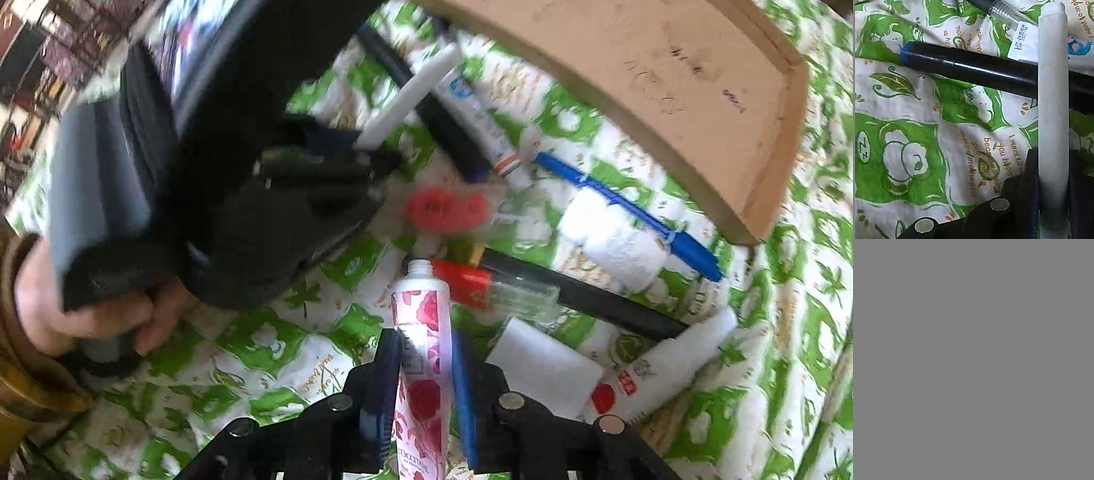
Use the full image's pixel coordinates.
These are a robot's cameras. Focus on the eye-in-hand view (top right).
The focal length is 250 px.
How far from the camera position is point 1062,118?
88 millimetres

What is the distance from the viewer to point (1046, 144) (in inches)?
3.51

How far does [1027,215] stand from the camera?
75 mm

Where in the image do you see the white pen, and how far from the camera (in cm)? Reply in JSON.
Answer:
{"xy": [1053, 97], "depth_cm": 8.7}

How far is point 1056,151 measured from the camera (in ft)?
0.288

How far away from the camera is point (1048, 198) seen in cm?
8.9

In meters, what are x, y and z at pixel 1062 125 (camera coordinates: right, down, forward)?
(0.033, 0.003, 0.088)

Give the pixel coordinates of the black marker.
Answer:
(983, 73)

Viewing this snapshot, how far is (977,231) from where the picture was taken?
0.219 feet

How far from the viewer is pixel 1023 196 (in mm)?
82

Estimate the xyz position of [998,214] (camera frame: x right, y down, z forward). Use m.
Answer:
(0.006, 0.030, 0.073)

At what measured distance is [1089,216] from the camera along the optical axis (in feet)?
0.228
